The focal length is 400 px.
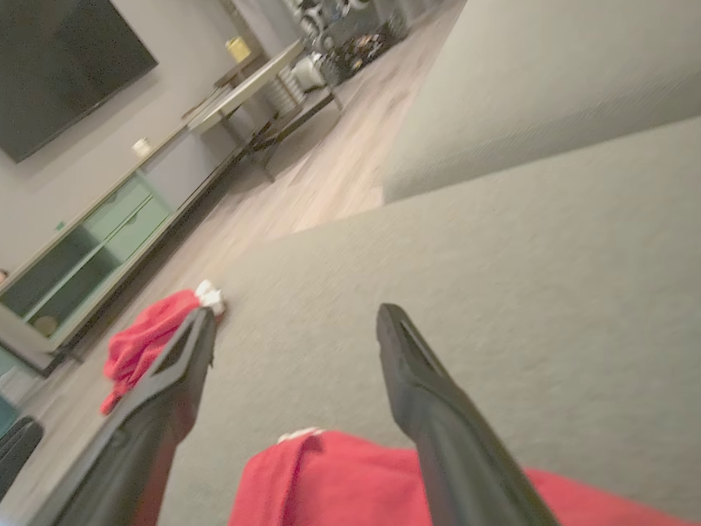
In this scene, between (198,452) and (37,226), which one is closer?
(198,452)

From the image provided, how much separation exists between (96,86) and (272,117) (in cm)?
161.2

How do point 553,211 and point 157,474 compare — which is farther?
point 553,211

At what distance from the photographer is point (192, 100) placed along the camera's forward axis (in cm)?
297.7

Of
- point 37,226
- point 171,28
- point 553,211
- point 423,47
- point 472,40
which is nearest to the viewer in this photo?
point 553,211

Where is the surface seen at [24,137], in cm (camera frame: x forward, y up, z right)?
(193.2, 68.4, -173.7)

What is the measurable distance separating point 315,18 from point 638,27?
11.382ft

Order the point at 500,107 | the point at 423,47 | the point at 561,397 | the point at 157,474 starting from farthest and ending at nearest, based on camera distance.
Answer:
the point at 423,47, the point at 500,107, the point at 561,397, the point at 157,474

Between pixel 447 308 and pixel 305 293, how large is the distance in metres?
0.162

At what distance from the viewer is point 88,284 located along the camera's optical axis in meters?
2.034

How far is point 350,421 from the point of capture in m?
0.246

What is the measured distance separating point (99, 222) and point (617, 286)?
227.3 centimetres

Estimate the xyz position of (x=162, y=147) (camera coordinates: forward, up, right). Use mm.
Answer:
(2325, 705, -1133)

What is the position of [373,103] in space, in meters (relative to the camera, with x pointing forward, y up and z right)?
(2.270, 0.868, 0.118)

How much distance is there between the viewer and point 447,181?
563 millimetres

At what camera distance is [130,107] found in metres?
2.554

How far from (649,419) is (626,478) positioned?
26 mm

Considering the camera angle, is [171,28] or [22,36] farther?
[171,28]

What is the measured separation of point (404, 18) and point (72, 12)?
7.641 ft

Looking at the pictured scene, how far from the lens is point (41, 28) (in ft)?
6.812

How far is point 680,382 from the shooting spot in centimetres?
17.6

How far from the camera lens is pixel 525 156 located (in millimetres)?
506

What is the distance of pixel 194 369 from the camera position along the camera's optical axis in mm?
84
